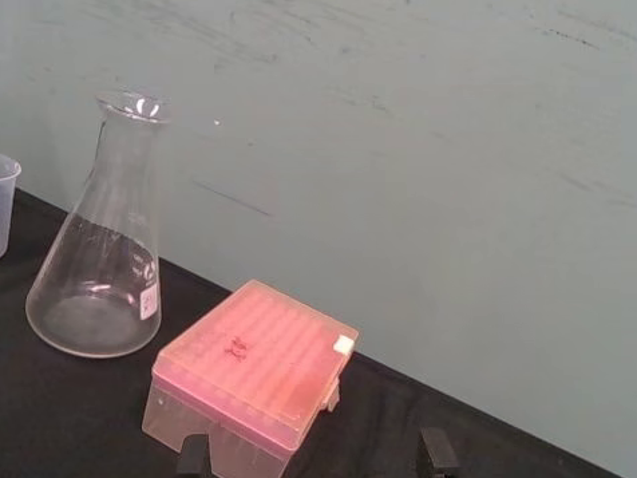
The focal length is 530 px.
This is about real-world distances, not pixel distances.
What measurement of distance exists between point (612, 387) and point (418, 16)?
19.02 inches

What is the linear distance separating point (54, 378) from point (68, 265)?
6.6 cm

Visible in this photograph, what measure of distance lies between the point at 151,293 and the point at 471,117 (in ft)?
1.38

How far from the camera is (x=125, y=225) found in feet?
1.00

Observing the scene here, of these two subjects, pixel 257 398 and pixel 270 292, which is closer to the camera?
pixel 257 398

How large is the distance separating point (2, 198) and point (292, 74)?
0.39 m

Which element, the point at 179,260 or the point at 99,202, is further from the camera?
the point at 179,260

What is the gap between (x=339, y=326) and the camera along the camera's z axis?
0.35 meters

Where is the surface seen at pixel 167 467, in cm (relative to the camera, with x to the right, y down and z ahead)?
(-7.8, 11.9, 26.3)

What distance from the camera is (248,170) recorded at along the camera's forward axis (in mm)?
689

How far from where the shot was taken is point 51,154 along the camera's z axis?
765 mm

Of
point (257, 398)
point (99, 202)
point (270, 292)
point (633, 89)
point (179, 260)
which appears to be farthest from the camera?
point (179, 260)

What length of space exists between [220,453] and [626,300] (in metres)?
0.53

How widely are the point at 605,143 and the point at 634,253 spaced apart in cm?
12.5

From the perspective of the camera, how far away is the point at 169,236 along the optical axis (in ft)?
2.46

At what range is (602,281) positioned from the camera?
1.993ft

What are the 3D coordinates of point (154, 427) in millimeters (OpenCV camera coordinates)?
(-88, 101, 273)

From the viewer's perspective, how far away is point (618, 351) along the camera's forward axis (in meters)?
0.62

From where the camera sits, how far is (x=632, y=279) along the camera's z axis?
59.9 centimetres

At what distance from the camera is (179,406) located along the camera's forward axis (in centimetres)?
26.2

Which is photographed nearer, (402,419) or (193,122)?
(402,419)

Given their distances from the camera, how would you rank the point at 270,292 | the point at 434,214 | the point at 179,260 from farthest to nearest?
the point at 179,260 → the point at 434,214 → the point at 270,292

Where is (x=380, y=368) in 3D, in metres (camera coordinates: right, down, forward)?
(0.048, 0.102, 0.411)
